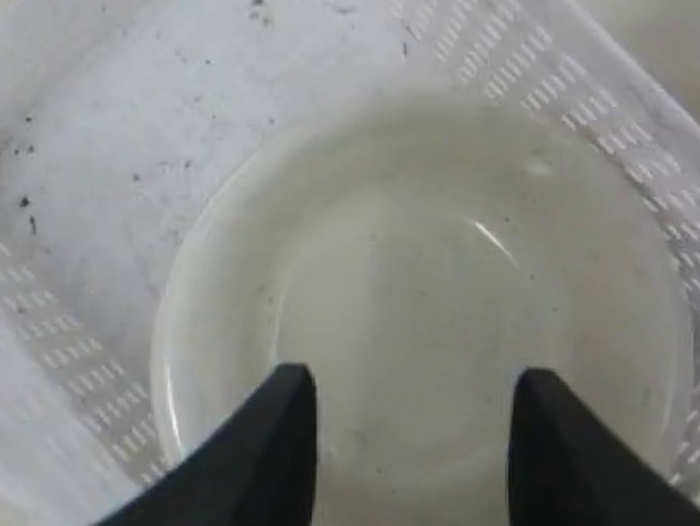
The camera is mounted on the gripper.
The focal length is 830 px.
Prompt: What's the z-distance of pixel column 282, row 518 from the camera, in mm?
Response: Depth: 96 mm.

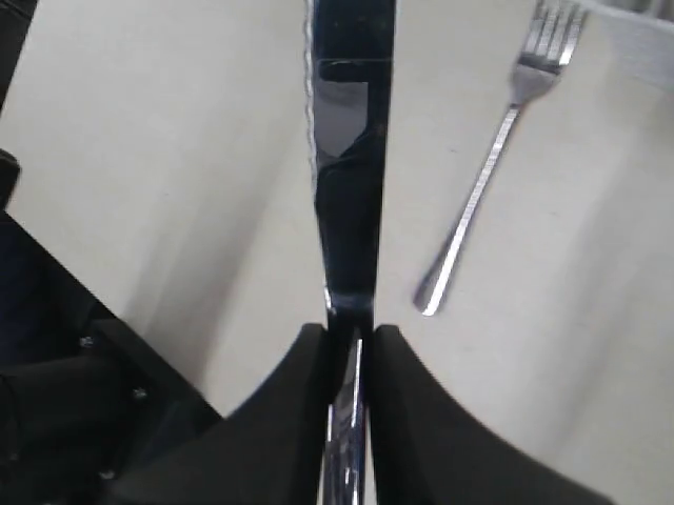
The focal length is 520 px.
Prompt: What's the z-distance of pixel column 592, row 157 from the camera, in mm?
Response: Depth: 271 mm.

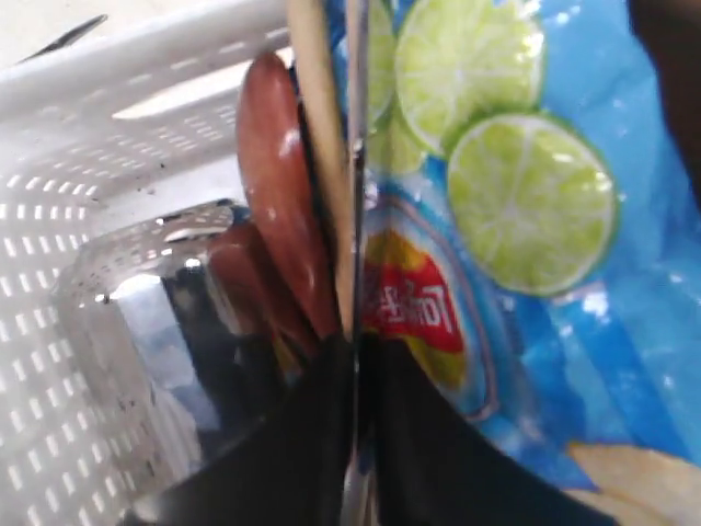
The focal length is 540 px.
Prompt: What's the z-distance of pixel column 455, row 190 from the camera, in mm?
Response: Depth: 84 mm.

